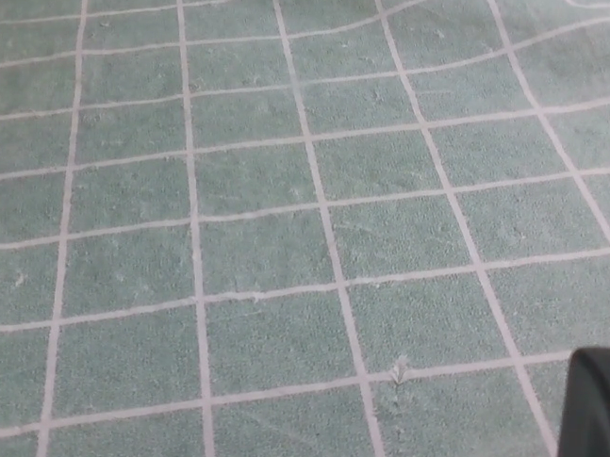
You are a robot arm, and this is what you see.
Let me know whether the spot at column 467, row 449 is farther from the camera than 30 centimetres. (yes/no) no
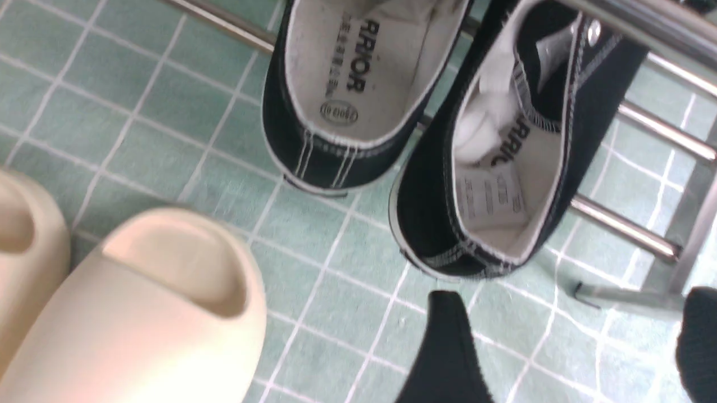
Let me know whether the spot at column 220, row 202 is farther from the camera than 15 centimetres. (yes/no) yes
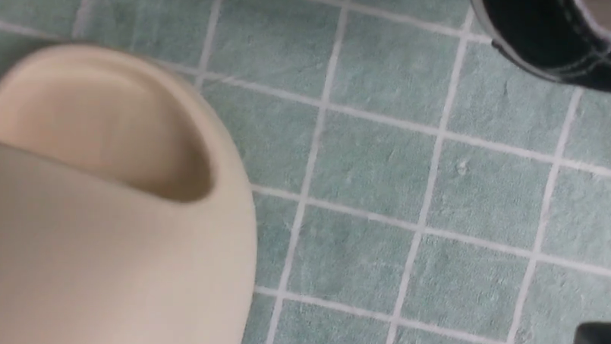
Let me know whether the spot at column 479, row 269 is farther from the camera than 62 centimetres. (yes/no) no
